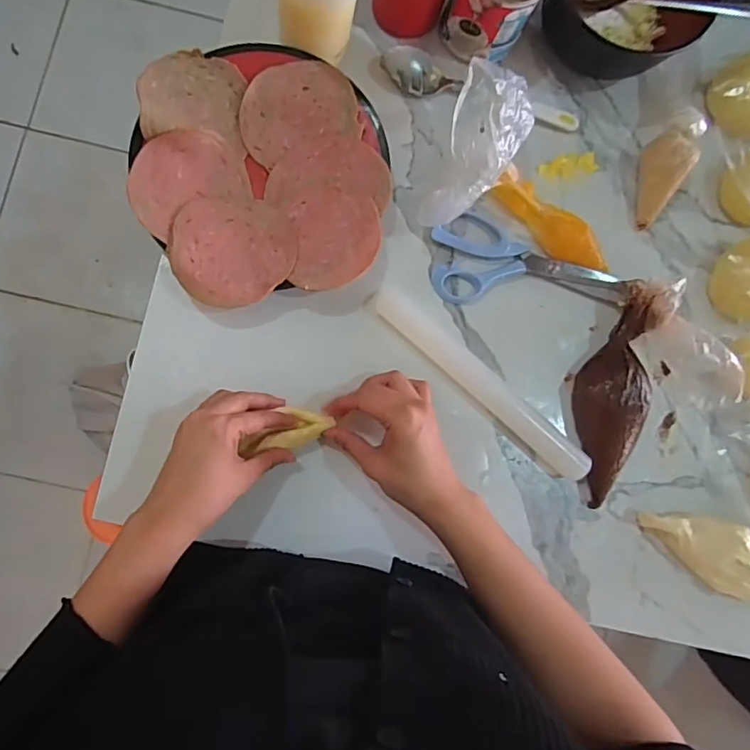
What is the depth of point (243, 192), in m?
0.448
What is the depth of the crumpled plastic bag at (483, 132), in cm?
42.7
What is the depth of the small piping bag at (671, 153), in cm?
50.0
